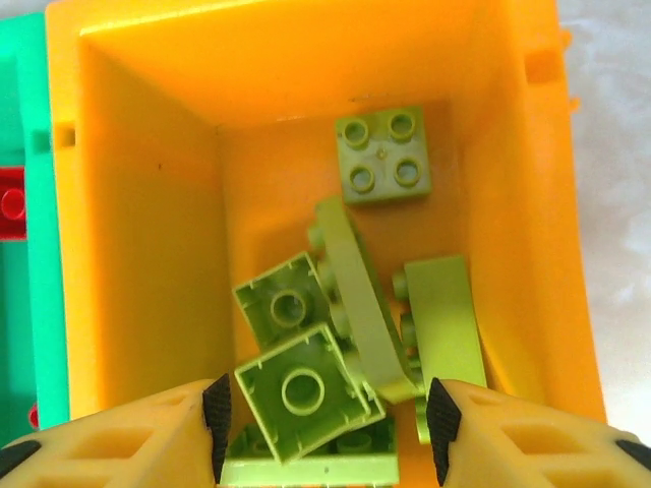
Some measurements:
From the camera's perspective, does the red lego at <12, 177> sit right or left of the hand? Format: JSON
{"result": "left"}
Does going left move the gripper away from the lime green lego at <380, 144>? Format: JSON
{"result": true}
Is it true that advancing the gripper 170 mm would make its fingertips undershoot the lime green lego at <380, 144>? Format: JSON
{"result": false}
